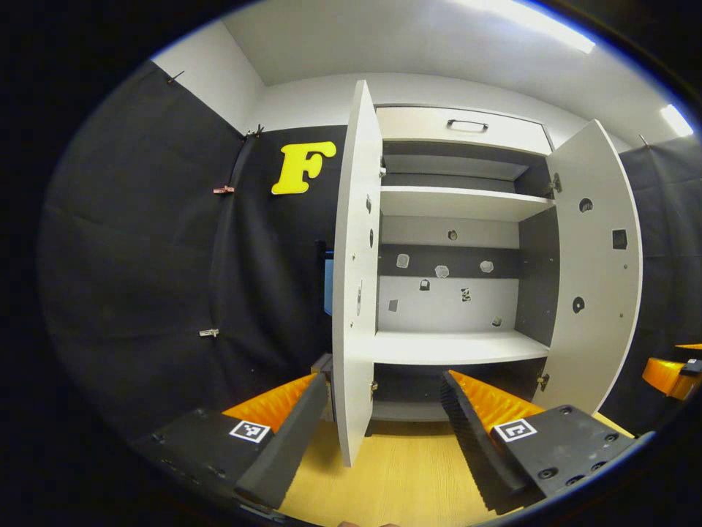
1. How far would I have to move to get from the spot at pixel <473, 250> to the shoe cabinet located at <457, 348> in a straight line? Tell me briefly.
That's roughly 390 millimeters.
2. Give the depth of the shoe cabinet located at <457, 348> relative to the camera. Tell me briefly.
Its depth is about 541 millimeters.
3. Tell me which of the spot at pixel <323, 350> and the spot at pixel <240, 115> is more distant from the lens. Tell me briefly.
The spot at pixel <240, 115> is deeper.
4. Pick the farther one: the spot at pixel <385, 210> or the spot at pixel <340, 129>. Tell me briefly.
Farther: the spot at pixel <340, 129>
